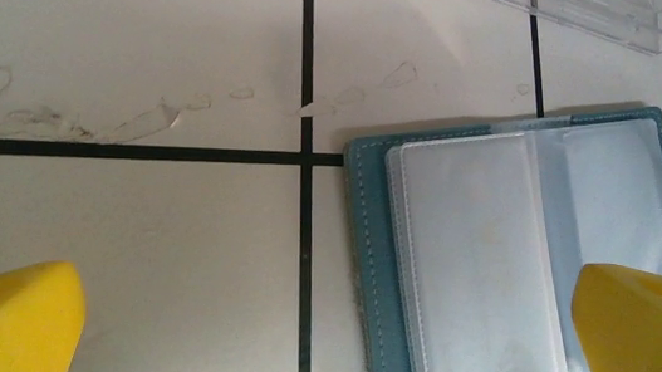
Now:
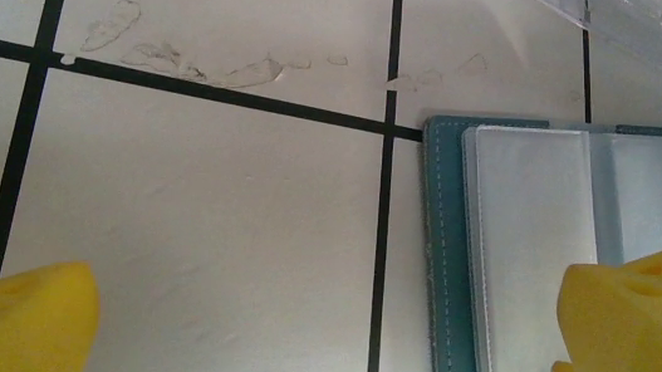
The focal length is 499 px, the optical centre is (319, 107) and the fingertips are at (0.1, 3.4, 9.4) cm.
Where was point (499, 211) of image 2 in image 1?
[432, 231]
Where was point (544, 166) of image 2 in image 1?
[482, 176]
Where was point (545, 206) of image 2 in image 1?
[486, 219]
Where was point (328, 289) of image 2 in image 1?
[247, 334]
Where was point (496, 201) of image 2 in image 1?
[428, 221]
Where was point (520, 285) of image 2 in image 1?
[460, 306]
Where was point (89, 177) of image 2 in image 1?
out of view
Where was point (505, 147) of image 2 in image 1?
[436, 162]
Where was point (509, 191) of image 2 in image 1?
[442, 208]
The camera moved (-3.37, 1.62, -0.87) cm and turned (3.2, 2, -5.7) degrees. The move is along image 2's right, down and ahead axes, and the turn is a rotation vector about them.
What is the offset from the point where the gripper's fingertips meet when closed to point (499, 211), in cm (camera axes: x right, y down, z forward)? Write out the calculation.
In image 1: (432, 231)
Lens distortion: small
With the camera's turn undone = (432, 231) rotated by (-3.2, -2, 5.7) degrees = (401, 270)
Disparity in x = 401 - 499 = -98 px
Pixels from centre = 401 - 319 = 82 px
Depth = (focal length * move right - pixels from centre * move ahead) / disparity = (499 * (-3.37) - 82 * (-0.87)) / (-98) = (-1681.63 - (-71.34)) / (-98) = -1610.29 / (-98) = 16.4 cm
Right of the camera = (x - centre x) * depth / focal length = (499 - 319) * 16.4 / 499 = 5.9 cm
Down from the camera = (y - centre y) * depth / focal length = (211 - 107) * 16.4 / 499 = 3.4 cm
From the fingertips = (right, down, depth) - fingertips = (5.9, 3.4, 16.4) - (0.1, 3.4, 9.4) = (5.8, 0.0, 7.0) cm
Would the fingertips close on that exact spot? no
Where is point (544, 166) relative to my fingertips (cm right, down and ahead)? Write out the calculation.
In image 1: (482, 176)
Lens distortion: small
With the camera's turn undone = (482, 176) rotated by (-3.2, -2, 5.7) degrees = (456, 219)
Disparity in x = 456 - 544 = -88 px
Pixels from centre = 456 - 319 = 137 px
Depth = (focal length * move right - pixels from centre * move ahead) / disparity = (499 * (-3.37) - 137 * (-0.87)) / (-88) = (-1681.63 - (-119.19)) / (-88) = -1562.44 / (-88) = 17.8 cm
Right of the camera = (x - centre x) * depth / focal length = (544 - 319) * 17.8 / 499 = 8.0 cm
Down from the camera = (y - centre y) * depth / focal length = (166 - 107) * 17.8 / 499 = 2.1 cm
From the fingertips = (right, down, depth) - fingertips = (8.0, 2.1, 17.8) - (0.1, 3.4, 9.4) = (7.9, -1.3, 8.4) cm
Would the fingertips close on that exact spot? no
